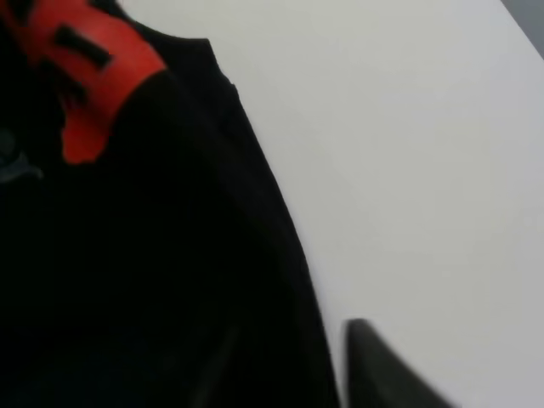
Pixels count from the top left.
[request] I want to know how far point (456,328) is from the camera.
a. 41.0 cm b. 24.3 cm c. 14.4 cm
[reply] b.
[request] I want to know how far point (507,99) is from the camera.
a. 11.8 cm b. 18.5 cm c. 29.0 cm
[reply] c.
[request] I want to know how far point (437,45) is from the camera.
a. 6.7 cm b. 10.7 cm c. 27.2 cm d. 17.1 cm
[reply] c.
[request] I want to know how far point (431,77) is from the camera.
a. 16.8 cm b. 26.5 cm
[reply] b.
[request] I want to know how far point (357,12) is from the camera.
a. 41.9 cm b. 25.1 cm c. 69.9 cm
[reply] b.
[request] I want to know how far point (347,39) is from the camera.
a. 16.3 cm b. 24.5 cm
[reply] b.
